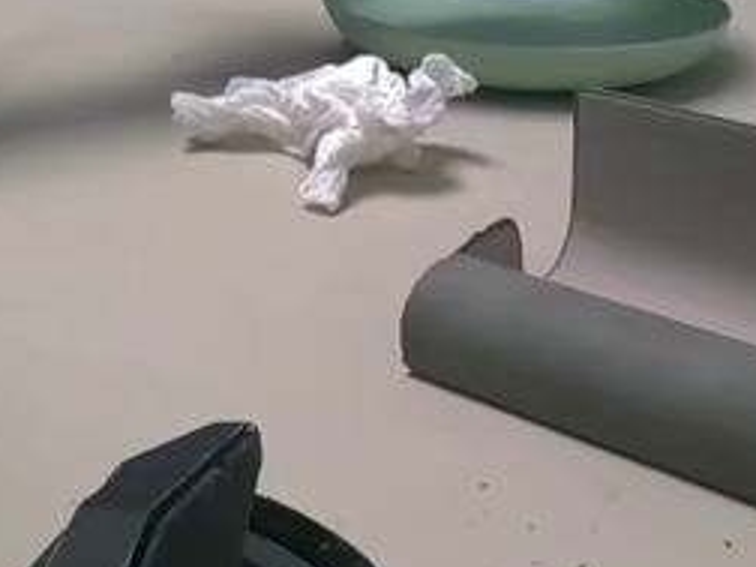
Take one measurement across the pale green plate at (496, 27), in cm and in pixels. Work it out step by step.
Physical size ≈ 16.7 cm
Edge pixels: (332, 20), (725, 38)
Apparent size = sqrt((725 - 332)^2 + (38 - 20)^2) = 393 px
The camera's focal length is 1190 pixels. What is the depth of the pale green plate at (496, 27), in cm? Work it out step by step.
Distance = focal length * physical size / apparent size = 1190 * 16.7 / 393 = 50.6 cm
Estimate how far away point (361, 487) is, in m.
0.246
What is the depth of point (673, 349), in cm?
25.5
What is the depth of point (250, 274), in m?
0.329
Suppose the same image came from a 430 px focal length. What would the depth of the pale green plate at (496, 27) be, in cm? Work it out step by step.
Distance = focal length * physical size / apparent size = 430 * 16.7 / 393 = 18.3 cm
